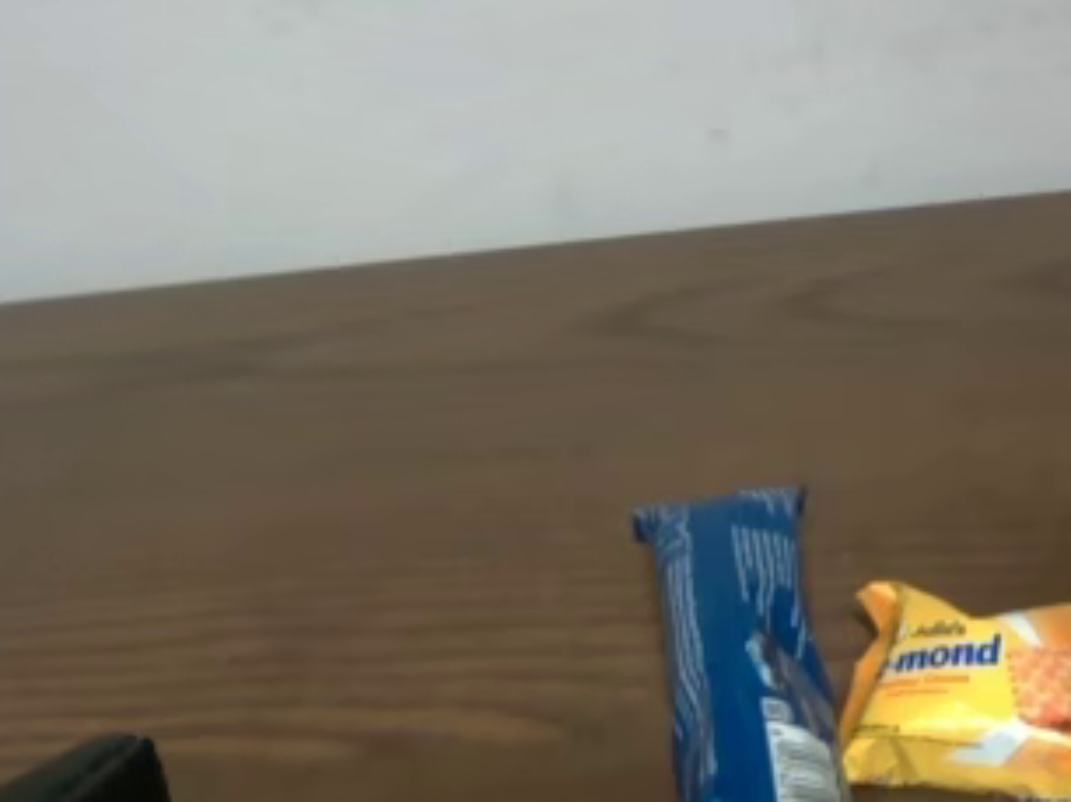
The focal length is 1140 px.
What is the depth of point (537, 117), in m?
0.589
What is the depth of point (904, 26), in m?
0.563
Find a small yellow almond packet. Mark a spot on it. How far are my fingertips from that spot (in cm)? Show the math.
Where the fingertips would meet: at (672, 801), depth ≈ 9.5 cm
Small yellow almond packet: at (974, 698), depth ≈ 27.8 cm
Ahead = object depth − fingertip depth = 27.8 − 9.5 = 18.3 cm
Right of the fingertips ≈ 7.2 cm
Down from the fingertips ≈ 4.0 cm
Total distance = √(ahead² + right² + down²) = √(18.3² + 7.2² + 4.0²) = 20.1 cm
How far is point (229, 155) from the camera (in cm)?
60.1
